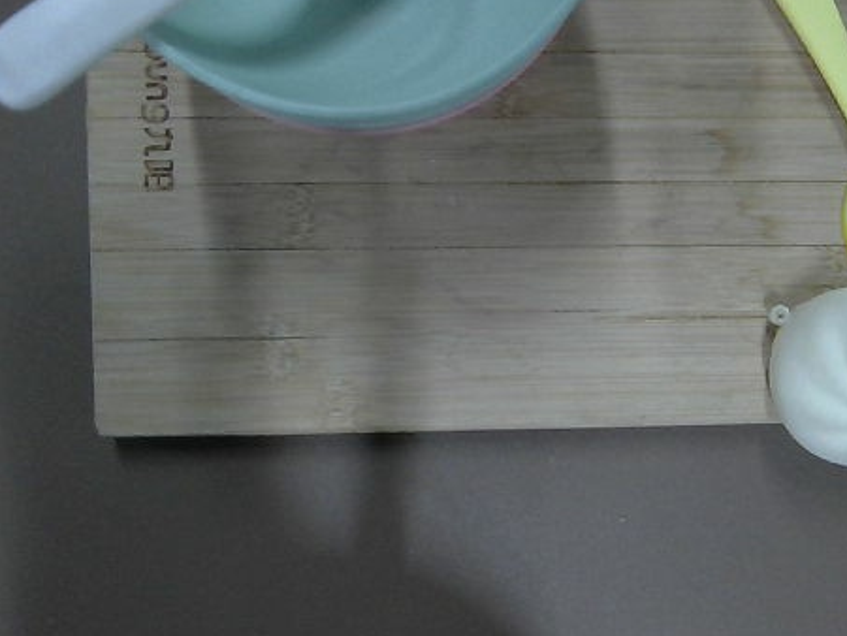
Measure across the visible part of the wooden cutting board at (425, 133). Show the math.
Real size ≈ 26.1 cm
Opposite edges: (88, 141), (843, 124)
Size in the image = sqrt((843 - 88)^2 + (141 - 124)^2) = 755 px
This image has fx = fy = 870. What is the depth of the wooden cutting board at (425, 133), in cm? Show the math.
Depth = focal length * real size / size in the image = 870 * 26.1 / 755 = 30.1 cm
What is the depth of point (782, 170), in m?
0.305
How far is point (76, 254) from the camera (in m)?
0.308
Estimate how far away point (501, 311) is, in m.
0.303
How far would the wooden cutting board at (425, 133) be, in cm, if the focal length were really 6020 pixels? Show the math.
Depth = focal length * real size / size in the image = 6020 * 26.1 / 755 = 208.1 cm
